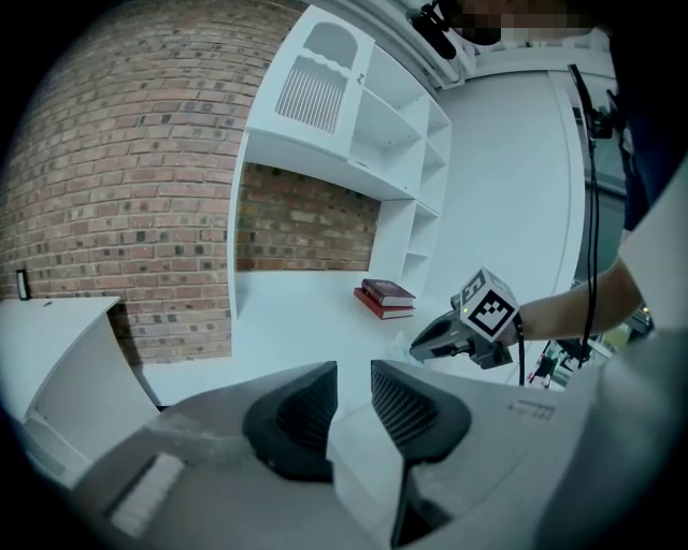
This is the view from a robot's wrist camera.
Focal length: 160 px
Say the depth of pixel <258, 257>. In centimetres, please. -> That's 66.7 cm.
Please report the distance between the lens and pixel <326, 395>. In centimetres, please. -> Close to 9.1 cm.
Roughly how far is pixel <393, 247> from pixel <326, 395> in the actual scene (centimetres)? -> roughly 79.4 cm
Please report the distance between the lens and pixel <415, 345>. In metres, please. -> Looks like 0.286 m.
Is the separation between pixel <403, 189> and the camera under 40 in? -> yes
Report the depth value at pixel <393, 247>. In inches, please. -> Depth: 31.8 in.
